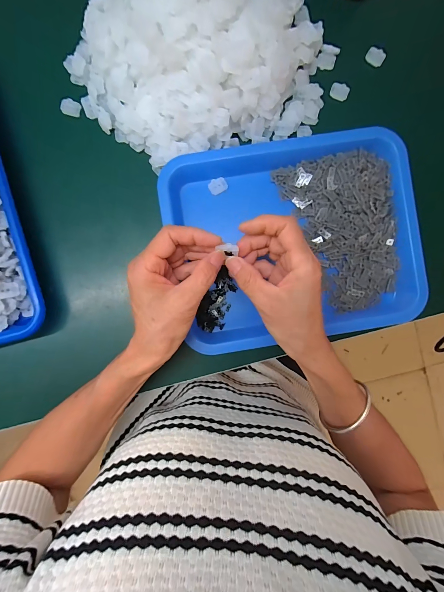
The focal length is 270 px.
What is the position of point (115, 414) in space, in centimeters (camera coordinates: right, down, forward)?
(-11.0, 12.2, 27.3)

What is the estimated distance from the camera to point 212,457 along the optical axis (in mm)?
218

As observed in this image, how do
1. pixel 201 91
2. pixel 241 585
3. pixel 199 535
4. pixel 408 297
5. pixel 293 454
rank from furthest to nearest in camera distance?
pixel 408 297 > pixel 201 91 > pixel 293 454 > pixel 199 535 > pixel 241 585

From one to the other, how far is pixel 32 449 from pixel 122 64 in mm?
404

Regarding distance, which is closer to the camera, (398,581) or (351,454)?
(398,581)

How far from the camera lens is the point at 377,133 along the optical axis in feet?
1.000

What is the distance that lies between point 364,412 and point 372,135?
0.304 meters

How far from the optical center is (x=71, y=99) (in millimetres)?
310

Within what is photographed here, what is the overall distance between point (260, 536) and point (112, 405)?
167 mm

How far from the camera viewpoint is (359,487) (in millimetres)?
220

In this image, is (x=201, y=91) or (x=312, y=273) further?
(x=201, y=91)

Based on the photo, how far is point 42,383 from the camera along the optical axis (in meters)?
0.318

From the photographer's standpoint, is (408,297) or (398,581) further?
(408,297)

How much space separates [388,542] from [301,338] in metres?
0.151

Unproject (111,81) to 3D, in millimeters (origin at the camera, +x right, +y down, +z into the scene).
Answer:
(-120, -234, 289)

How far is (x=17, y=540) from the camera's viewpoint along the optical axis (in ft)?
0.670

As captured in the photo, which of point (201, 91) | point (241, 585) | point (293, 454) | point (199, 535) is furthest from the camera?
point (201, 91)

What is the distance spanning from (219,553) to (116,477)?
96 mm

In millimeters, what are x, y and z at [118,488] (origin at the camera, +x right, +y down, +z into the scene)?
(-78, 145, 200)

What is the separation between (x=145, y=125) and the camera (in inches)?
11.37

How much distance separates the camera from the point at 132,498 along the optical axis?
0.191 metres

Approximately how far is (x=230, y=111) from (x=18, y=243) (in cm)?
26.9

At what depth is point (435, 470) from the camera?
102.6 centimetres
